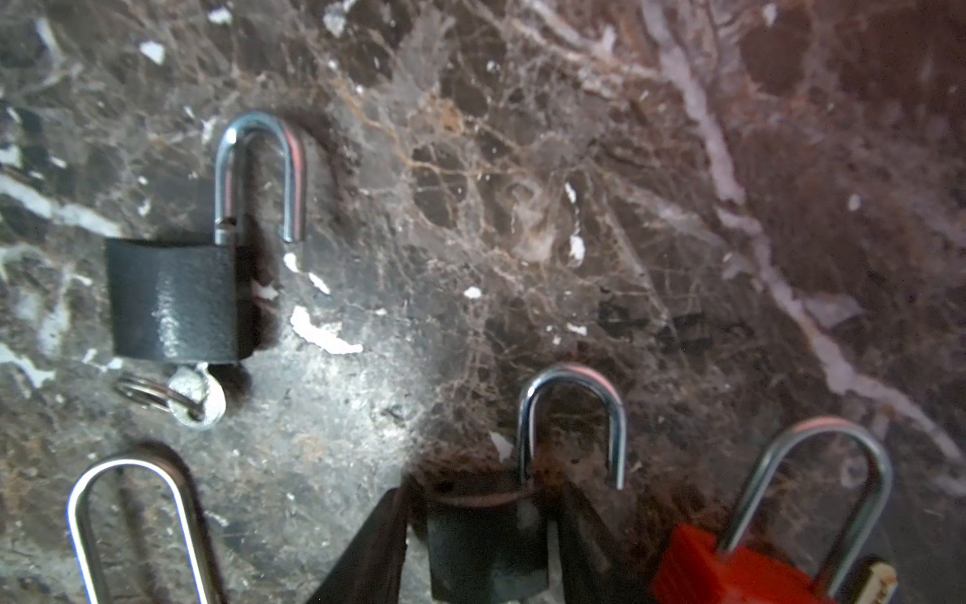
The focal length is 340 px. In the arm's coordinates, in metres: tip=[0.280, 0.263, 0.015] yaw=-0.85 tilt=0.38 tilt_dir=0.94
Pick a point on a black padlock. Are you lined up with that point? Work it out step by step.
Black padlock: at (484, 512)
Spot straight below the gripper: (475, 505)
Offset right in the picture ≈ 0.003 m
Offset up in the picture ≈ 0.004 m
Picture right, in the arm's axes = (cos(yaw), sin(yaw)) = (cos(-0.85), sin(-0.85)) = (0.660, -0.751)
Picture up, in the arm's axes = (-sin(yaw), cos(yaw)) = (0.751, 0.660)
Move = offset right × picture right + offset up × picture up = 0.003 × (0.660, -0.751) + 0.004 × (0.751, 0.660) = (0.005, 0.000) m
Target = tip + move = (0.280, 0.263) + (0.005, 0.000) = (0.285, 0.263) m
Length of the move = √(0.005² + 0.000²) = 0.005 m
Lined up (within 0.02 m)? 0.005 < 0.02, so yes
